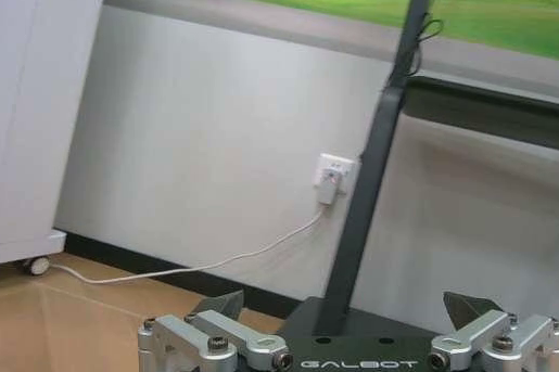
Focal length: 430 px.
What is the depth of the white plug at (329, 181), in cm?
104.6
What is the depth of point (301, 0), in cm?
106.4
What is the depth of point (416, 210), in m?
1.04
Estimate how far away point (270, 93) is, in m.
1.08
